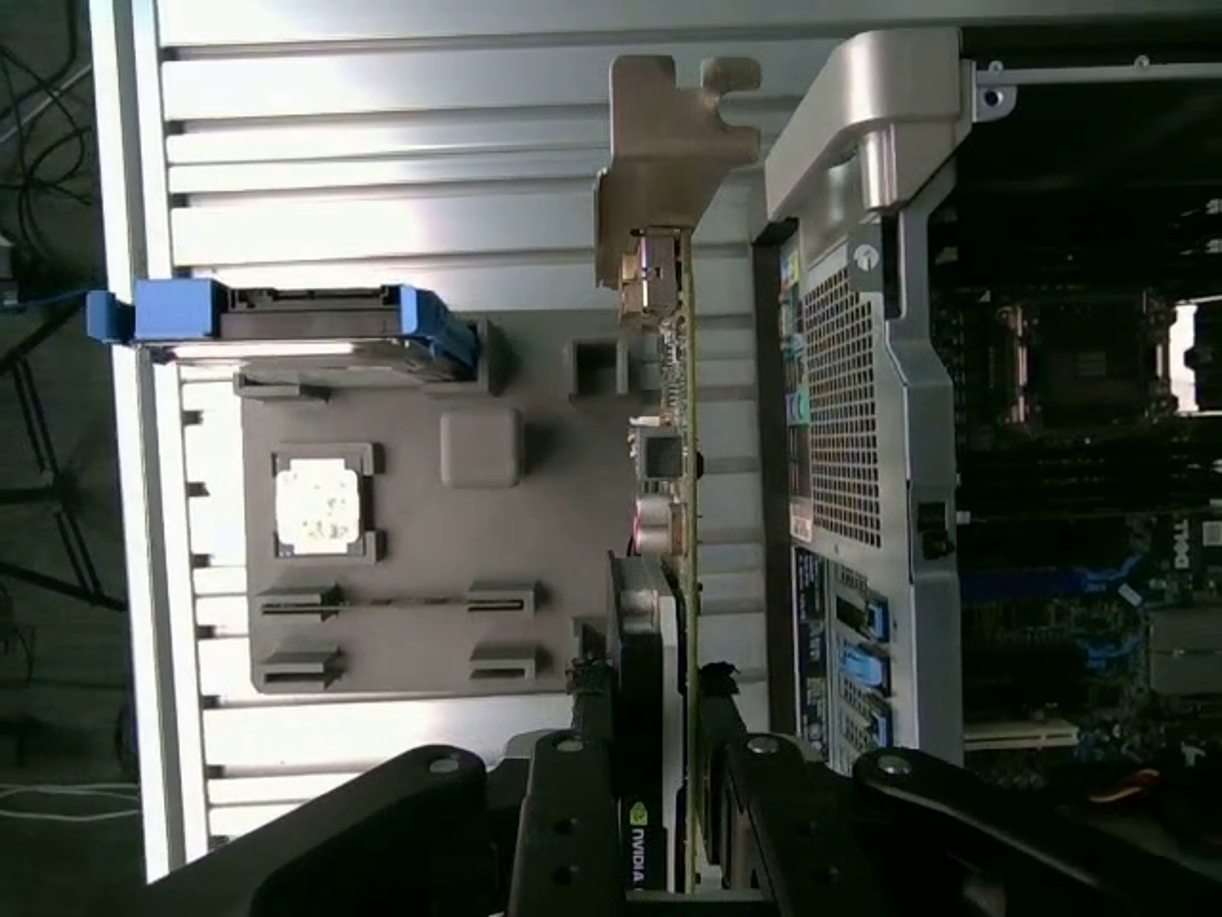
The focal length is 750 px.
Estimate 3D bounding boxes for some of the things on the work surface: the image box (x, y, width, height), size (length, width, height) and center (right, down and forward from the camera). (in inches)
1. silver computer case: [766, 29, 204, 741], [11.6, 1.7, 6.5], [4.1, 0.2, 13.1] in

